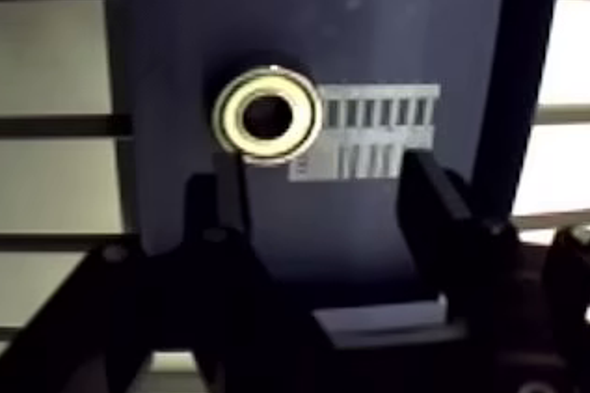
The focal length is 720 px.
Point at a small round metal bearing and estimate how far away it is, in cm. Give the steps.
Position in the image: (267, 108)
Edge pixels: (213, 115), (321, 115)
Apparent size = 321 - 213 = 108 px
Actual size: about 3.4 cm
Depth = focal length * actual size / apparent size = 720 * 3.4 / 108 = 22.7 cm
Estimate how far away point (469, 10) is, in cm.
21.7
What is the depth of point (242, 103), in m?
0.219
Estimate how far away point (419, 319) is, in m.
0.248
